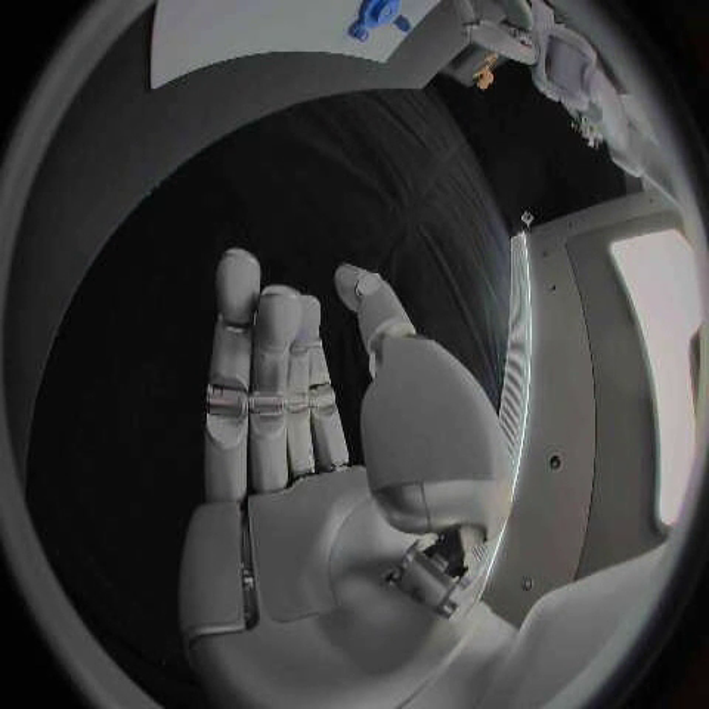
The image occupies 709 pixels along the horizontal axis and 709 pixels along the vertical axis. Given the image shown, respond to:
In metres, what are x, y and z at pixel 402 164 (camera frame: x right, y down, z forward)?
(0.311, -0.881, 0.931)

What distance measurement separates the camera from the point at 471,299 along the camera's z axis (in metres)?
1.207

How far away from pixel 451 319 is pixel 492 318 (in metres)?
0.719

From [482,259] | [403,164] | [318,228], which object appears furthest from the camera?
[482,259]

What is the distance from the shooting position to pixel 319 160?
2.137ft

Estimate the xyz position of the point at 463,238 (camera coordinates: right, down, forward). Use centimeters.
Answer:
(83.6, -68.1, 122.6)

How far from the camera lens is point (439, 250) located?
103.7cm

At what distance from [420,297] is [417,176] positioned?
665mm

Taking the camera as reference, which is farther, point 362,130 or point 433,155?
point 433,155

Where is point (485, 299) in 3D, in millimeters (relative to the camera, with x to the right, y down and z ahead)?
(1082, -354, 1343)

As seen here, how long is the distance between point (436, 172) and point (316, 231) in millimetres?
1141

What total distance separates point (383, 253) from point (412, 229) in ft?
0.904

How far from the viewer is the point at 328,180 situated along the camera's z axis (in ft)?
2.202

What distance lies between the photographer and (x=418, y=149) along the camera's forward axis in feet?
3.433

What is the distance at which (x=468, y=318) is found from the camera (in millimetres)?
1162

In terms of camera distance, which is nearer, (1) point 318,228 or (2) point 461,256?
(1) point 318,228

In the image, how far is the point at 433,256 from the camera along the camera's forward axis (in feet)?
3.274

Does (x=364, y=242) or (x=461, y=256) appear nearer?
(x=364, y=242)

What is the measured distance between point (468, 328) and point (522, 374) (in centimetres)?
87.9

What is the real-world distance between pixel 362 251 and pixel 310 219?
22.8cm

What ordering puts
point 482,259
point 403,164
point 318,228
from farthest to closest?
point 482,259
point 403,164
point 318,228

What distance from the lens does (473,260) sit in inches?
50.45

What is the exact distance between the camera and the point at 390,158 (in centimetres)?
88.2
